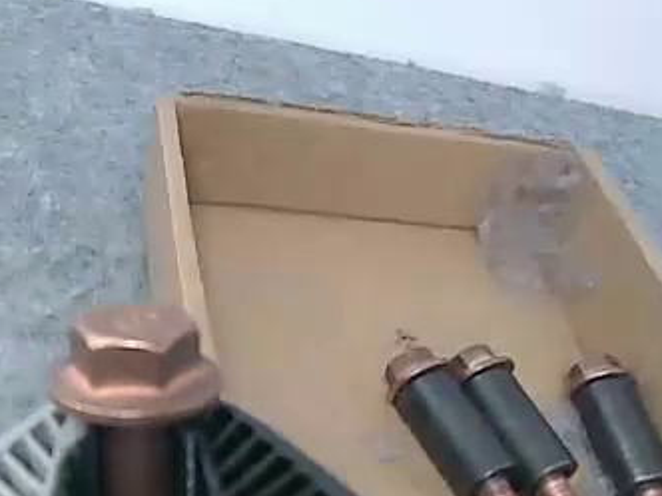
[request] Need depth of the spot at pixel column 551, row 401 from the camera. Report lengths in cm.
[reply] Estimated at 42.8 centimeters.
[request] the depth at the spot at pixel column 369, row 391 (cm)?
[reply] Roughly 39.7 centimeters.
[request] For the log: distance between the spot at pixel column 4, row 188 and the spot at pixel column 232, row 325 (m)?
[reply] 0.126 meters
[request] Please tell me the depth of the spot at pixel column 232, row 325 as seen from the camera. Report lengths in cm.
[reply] Maybe 39.4 centimeters.
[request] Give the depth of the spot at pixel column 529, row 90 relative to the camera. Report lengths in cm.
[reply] That's 62.1 centimeters.
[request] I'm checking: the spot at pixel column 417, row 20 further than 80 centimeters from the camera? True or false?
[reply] false
